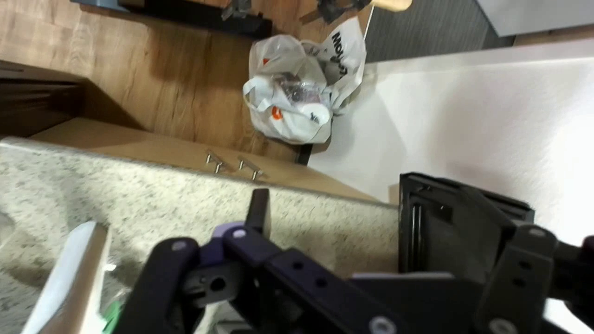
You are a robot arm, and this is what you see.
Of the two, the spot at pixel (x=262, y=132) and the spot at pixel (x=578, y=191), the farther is the spot at pixel (x=262, y=132).
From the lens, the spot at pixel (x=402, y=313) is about 8.4 cm away.
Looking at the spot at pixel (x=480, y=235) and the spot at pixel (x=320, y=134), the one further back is the spot at pixel (x=320, y=134).
